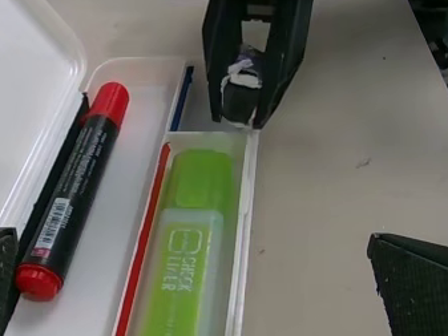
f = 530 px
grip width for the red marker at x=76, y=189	1.6 cm.
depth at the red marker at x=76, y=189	21.8 cm.
